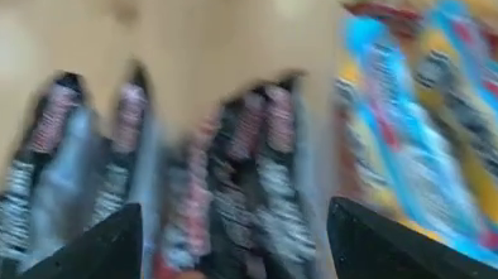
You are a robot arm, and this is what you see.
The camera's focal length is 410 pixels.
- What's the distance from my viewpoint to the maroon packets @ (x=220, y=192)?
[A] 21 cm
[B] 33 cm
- A
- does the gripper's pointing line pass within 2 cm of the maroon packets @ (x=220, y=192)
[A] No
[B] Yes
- A
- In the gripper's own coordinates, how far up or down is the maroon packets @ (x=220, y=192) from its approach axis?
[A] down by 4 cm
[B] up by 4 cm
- A
